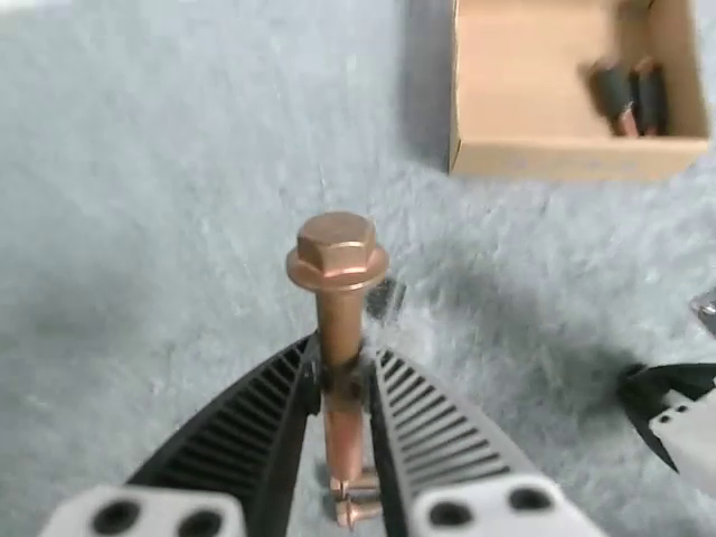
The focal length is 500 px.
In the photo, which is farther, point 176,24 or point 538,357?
point 176,24

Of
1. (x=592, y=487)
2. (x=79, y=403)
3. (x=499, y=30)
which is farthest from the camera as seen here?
(x=499, y=30)

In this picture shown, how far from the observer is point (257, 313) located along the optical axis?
0.339 m

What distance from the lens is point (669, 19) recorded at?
0.361 meters

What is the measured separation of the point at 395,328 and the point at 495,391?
7.3 cm

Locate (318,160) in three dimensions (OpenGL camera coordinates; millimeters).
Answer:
(-28, 77, -363)

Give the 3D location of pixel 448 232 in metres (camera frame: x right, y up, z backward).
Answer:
(0.062, 0.024, -0.344)

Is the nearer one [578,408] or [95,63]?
[578,408]

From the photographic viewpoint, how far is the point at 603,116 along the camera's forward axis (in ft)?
1.155

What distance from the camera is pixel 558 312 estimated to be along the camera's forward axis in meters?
0.325

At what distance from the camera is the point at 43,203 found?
14.68 inches

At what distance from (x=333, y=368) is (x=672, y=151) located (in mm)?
275

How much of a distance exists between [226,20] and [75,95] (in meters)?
0.130

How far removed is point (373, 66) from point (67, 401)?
0.316m

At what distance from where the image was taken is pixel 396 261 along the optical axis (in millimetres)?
341

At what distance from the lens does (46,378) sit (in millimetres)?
340

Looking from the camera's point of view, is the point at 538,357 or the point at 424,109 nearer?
the point at 538,357

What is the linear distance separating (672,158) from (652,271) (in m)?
0.072

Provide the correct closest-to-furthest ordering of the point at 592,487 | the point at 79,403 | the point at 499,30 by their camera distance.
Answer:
the point at 592,487 → the point at 79,403 → the point at 499,30

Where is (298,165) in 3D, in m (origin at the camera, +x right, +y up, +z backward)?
(-0.043, 0.074, -0.364)

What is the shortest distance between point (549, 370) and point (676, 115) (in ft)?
0.620

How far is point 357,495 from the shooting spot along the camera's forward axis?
298 mm

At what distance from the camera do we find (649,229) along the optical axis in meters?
0.334
